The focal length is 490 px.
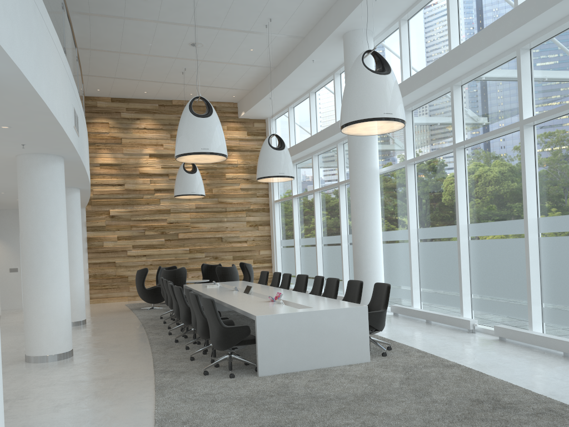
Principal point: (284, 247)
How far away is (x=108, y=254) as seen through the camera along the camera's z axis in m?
16.1

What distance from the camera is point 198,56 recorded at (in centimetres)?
1310

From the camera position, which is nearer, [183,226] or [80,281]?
[80,281]

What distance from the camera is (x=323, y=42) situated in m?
11.2

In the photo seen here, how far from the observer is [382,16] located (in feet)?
33.0

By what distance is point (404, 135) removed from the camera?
10105 mm

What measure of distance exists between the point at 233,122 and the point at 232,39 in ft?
17.3

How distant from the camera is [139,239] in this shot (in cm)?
1635

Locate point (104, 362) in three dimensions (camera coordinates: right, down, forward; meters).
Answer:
(-2.59, 1.66, 7.10)

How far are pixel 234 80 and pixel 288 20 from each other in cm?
417

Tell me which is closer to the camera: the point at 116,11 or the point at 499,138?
the point at 499,138

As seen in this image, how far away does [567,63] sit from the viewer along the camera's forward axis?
6.44 m

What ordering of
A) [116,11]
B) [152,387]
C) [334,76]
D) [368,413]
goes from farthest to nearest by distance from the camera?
[334,76] > [116,11] > [152,387] > [368,413]

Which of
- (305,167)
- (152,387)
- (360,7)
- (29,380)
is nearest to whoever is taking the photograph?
(152,387)

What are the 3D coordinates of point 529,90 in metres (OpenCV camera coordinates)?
(3.50, -2.24, 7.04)

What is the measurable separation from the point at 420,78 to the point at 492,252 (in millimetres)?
3344

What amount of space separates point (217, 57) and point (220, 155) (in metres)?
6.32

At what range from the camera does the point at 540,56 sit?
6864mm

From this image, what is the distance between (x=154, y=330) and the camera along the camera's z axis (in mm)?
9744

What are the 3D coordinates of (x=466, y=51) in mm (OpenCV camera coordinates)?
(2792, -3009, 7560)

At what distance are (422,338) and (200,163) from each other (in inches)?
187

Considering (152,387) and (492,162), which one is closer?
(152,387)

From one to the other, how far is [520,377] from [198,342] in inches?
189
